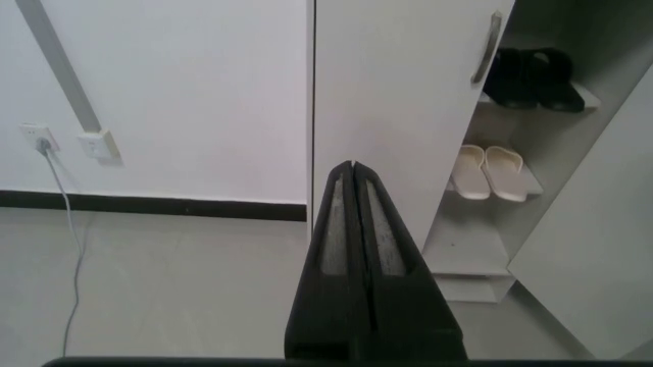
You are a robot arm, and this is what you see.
In terms of distance to the camera, between pixel [315, 113] and pixel [461, 250] the larger belongs to pixel [461, 250].
In terms of distance to the camera, between pixel [253, 172] and pixel [423, 179] the larger belongs to pixel [253, 172].
In terms of distance to the camera, between pixel [555, 249] and pixel [638, 224] the larger belongs to pixel [555, 249].
Seen from the camera, pixel [559, 279] lies at a depth of 61.5 centimeters.
Pixel [638, 224] and pixel [555, 249] are 14.6 centimeters apart.
